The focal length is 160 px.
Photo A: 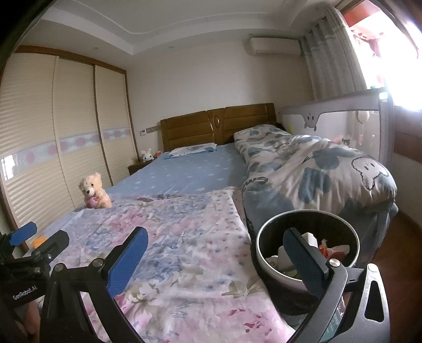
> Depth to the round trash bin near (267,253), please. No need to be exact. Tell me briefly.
About 30 centimeters.
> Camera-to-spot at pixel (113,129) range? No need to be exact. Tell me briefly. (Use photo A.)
202 centimeters or so.
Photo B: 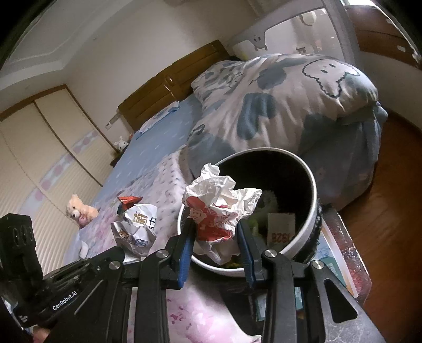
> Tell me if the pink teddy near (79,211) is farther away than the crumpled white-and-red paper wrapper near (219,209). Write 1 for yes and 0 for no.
1
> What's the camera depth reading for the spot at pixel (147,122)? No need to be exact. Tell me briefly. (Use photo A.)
It's about 246 centimeters away.
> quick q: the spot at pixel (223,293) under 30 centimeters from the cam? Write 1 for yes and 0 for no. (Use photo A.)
1
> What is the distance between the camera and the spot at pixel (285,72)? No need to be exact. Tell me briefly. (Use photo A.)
It's roughly 198 centimeters from the lens.
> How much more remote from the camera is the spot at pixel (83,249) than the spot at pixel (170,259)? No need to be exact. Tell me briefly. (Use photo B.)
Depth difference is 31 centimeters.
